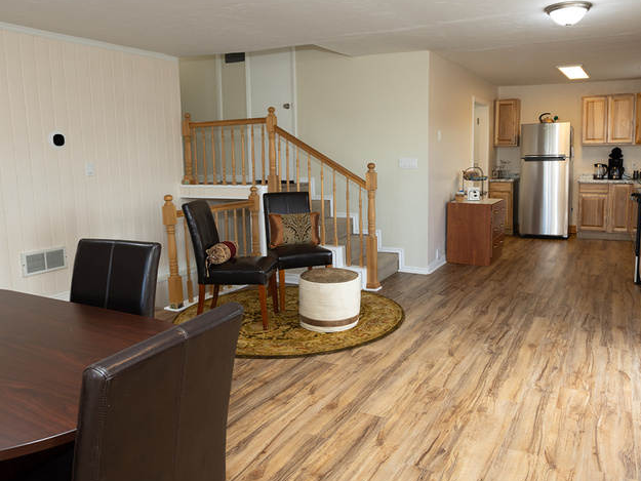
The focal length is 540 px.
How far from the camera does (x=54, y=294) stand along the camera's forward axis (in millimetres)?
4716

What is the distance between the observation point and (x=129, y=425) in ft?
3.53

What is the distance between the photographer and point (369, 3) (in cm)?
357

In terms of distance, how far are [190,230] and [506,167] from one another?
6423mm

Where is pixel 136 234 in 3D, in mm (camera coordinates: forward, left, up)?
(5437, 1791, 67)

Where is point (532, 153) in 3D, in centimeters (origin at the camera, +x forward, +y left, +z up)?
(787, -322, 132)

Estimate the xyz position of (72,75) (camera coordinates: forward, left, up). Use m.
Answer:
(4.70, 2.10, 1.41)

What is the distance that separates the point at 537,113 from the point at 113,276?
25.8ft

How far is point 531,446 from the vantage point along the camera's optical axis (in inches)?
93.6

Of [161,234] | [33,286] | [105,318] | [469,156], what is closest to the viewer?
[105,318]

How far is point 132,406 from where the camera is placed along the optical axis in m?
1.06

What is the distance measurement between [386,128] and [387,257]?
1.39 meters

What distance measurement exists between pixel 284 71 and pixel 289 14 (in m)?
2.36

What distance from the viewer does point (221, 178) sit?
644cm

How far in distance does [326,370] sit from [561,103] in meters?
6.90

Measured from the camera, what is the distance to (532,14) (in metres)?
3.84

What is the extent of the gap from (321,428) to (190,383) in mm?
1566

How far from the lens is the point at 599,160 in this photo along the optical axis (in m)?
8.20

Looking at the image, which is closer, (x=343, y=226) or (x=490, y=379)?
(x=490, y=379)

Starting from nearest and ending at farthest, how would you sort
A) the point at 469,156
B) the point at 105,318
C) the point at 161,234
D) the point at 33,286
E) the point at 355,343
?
the point at 105,318
the point at 355,343
the point at 33,286
the point at 161,234
the point at 469,156

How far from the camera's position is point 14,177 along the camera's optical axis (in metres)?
4.37

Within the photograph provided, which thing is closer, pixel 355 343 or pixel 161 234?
pixel 355 343

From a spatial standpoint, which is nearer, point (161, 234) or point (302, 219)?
point (302, 219)
